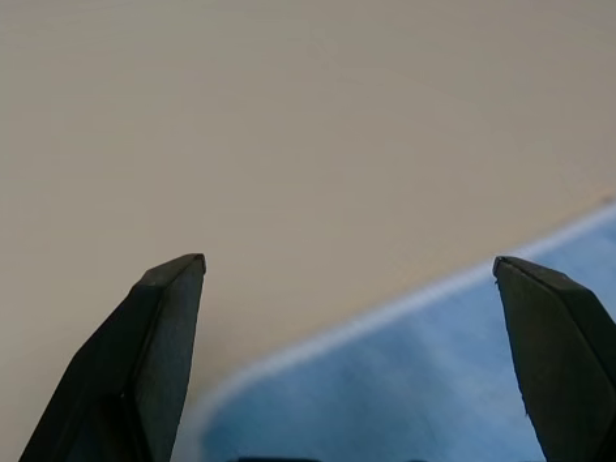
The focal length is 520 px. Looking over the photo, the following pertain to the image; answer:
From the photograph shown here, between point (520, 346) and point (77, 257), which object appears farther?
point (77, 257)

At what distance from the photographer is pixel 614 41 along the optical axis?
40.8 centimetres

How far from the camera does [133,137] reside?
0.286 m

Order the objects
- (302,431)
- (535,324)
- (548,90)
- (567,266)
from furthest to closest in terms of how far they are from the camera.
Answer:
(548,90) > (567,266) > (302,431) > (535,324)

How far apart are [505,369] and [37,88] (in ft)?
0.977

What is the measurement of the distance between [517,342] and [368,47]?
0.970 feet

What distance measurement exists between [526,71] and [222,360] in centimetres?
29.9

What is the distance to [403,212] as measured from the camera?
273 mm

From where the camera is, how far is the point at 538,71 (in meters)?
0.369

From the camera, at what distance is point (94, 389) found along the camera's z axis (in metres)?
0.074

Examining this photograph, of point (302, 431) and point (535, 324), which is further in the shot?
point (302, 431)

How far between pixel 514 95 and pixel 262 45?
176 millimetres

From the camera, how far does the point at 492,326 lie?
0.756 ft

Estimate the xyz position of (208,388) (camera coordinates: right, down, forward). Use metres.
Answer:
(-0.040, 0.062, 0.204)

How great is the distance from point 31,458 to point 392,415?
15.9cm

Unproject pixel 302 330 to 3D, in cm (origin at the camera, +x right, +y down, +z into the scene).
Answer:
(-0.3, 4.3, 22.6)

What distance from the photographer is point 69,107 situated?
296mm

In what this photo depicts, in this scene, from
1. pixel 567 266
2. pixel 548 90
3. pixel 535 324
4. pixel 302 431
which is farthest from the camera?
pixel 548 90

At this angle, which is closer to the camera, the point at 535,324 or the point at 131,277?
the point at 535,324

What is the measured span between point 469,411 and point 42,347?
0.175 metres

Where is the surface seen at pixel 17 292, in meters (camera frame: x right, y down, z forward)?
(-0.127, 0.027, 0.222)

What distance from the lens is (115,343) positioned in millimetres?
83

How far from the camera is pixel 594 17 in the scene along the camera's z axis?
42.8cm
